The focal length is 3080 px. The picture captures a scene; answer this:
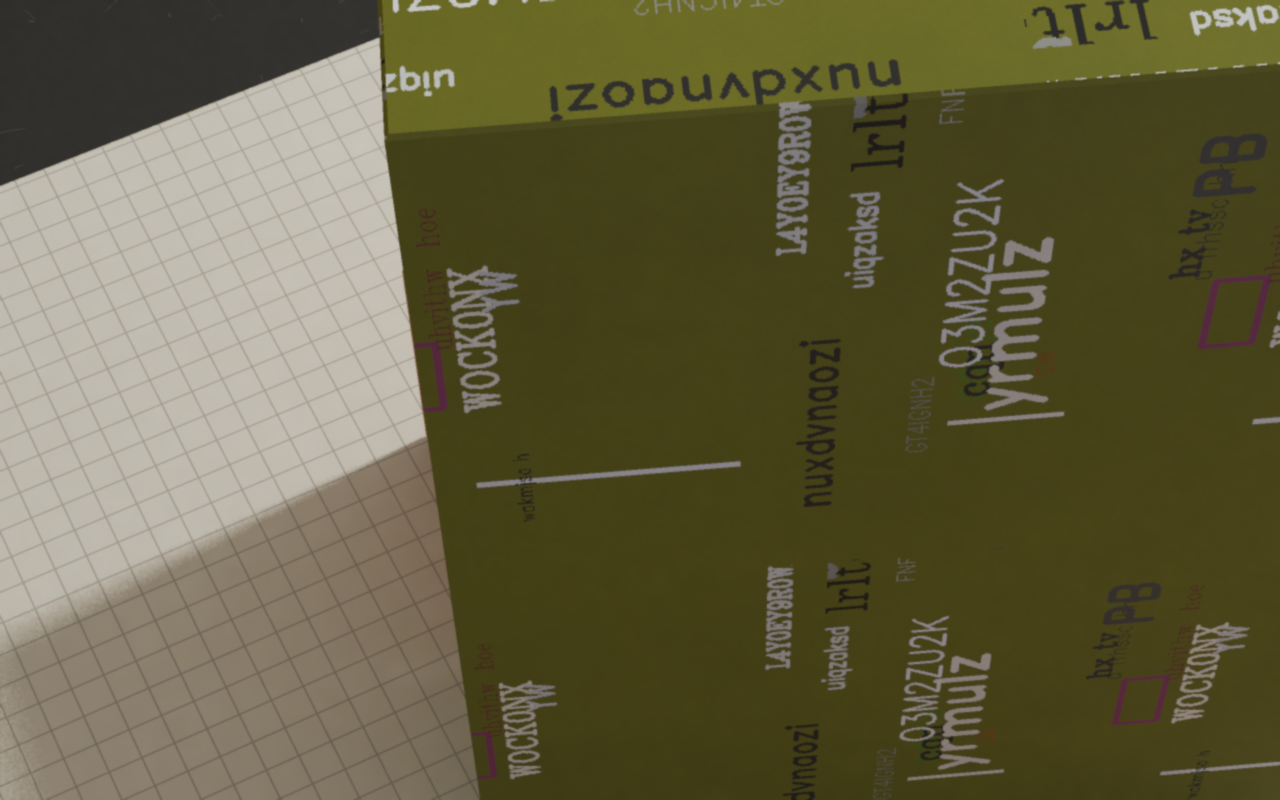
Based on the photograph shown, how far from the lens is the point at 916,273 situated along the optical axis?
52.6 centimetres

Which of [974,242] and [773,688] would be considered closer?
[974,242]

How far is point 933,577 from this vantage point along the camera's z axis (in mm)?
612

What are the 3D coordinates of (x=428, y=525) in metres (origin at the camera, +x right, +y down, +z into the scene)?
(-0.053, 0.031, 0.772)

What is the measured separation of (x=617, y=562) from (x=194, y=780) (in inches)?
7.09

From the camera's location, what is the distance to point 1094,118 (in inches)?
19.45

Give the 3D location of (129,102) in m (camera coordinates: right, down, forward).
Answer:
(-0.294, -0.171, 1.777)

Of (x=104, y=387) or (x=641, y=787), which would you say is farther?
(x=104, y=387)

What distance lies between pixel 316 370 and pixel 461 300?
11.12 inches

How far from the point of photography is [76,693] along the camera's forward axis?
74.7 centimetres

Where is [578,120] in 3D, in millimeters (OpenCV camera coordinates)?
(-10, -44, 485)

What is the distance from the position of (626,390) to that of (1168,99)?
11.3cm

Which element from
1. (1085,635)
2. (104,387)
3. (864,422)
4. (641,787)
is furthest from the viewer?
(104,387)

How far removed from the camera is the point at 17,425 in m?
0.791

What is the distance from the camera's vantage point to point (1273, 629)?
2.107ft

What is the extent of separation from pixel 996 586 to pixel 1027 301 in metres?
0.099

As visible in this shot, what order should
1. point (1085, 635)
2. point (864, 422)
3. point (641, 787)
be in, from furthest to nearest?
point (641, 787), point (1085, 635), point (864, 422)

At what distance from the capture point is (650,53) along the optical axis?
49.2 centimetres

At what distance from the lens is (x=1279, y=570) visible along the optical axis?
24.48 inches

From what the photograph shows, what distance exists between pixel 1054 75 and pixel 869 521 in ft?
0.429

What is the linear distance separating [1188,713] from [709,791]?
0.349ft

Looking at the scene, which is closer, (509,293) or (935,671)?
(509,293)

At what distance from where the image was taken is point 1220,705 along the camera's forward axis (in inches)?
26.34
